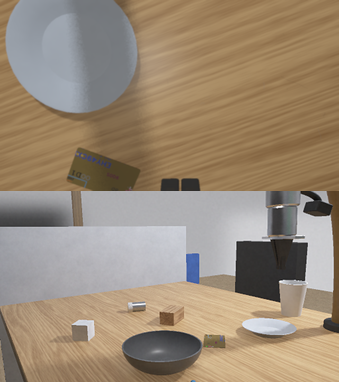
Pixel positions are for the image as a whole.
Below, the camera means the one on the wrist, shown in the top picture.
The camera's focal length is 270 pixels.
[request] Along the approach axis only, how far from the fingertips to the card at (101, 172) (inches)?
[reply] 7.3
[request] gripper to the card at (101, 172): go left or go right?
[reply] left
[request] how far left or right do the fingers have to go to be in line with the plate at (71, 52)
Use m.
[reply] 0.122 left
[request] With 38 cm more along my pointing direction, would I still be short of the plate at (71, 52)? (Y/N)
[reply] N
